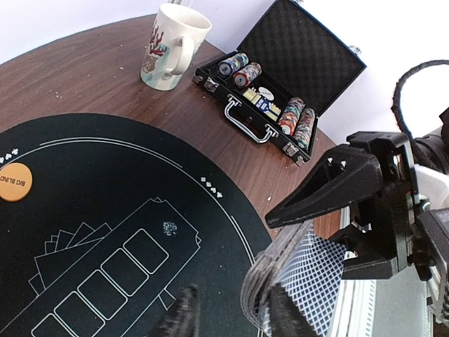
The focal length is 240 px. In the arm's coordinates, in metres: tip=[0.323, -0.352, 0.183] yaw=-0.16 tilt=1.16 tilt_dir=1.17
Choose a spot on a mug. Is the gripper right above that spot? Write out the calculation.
Mug: at (179, 31)
Going straight down, the gripper lands at: (157, 313)
Error right in the image ≈ -0.072 m, after correcting for the viewing angle (in raw pixels, the point is right of the landing spot)
Error up in the image ≈ 0.333 m
Image right, in the arm's axes = (cos(yaw), sin(yaw)) = (cos(-0.16), sin(-0.16)) = (0.987, -0.159)
Image up, in the arm's axes = (-sin(yaw), cos(yaw)) = (0.159, 0.987)
Move = error right · image right + error up · image up = -0.072 · (0.987, -0.159) + 0.333 · (0.159, 0.987) = (-0.018, 0.340) m
Goal = tip + move = (0.323, -0.352) + (-0.018, 0.340) = (0.305, -0.012) m
Length of the move = √((-0.018)² + 0.340²) = 0.340 m
Lined up (within 0.02 m)? 0.340 ≥ 0.02, so no
